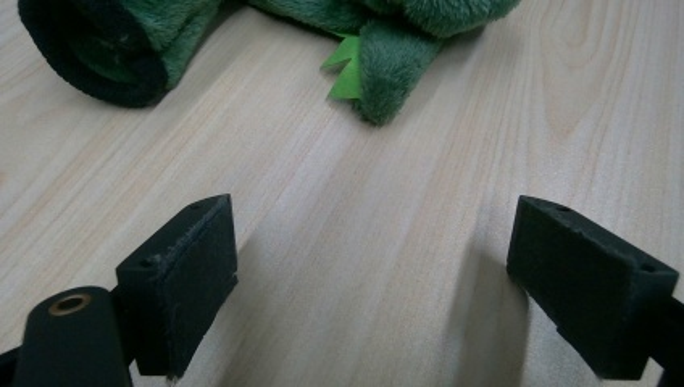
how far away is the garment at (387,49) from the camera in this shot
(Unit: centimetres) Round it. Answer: Maybe 12 centimetres.
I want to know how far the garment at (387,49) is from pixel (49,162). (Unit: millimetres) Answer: Close to 122 millimetres.
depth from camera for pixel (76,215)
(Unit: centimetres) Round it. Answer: It's roughly 11 centimetres from the lens.
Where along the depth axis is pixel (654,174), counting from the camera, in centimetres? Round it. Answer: Around 12 centimetres.
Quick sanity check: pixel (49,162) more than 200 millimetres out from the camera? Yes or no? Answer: no
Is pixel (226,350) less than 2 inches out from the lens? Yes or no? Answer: no
